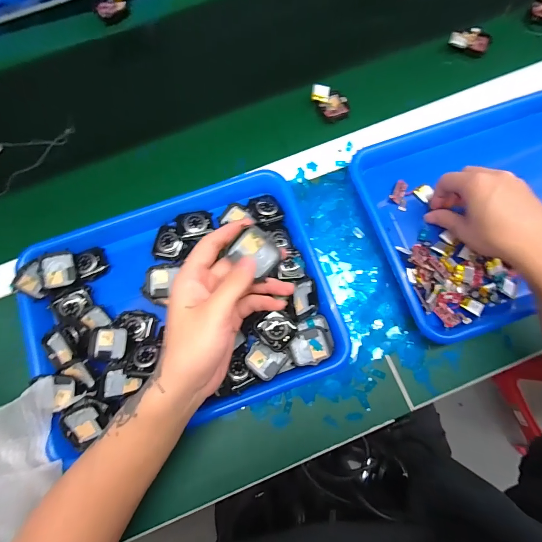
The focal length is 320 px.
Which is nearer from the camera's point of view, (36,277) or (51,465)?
(51,465)

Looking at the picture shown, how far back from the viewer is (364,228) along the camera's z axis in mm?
400

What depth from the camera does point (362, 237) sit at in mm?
398

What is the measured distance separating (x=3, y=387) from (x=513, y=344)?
0.613 meters

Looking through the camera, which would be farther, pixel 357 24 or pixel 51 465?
pixel 357 24

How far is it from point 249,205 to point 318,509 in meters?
0.360

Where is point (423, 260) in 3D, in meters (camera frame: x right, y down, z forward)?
(0.172, -0.012, 0.363)

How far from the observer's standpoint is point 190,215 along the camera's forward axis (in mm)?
390

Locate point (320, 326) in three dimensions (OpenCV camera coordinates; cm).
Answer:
(5.6, 6.3, 36.6)

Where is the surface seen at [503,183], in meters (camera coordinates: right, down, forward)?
(0.223, -0.083, 0.308)

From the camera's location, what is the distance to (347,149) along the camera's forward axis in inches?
16.84

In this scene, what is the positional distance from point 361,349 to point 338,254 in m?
0.115

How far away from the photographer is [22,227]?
44.1 centimetres

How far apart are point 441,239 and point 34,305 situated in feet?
1.580

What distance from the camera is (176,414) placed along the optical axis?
24.8 centimetres

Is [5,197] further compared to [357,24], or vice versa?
[357,24]

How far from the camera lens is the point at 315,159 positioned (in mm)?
426

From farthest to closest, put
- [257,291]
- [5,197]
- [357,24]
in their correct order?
[357,24], [5,197], [257,291]

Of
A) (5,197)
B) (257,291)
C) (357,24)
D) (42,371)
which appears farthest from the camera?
(357,24)

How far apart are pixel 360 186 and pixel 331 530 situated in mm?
377

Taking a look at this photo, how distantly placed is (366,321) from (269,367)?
0.125m

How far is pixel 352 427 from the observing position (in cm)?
35.2

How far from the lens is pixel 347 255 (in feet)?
1.295
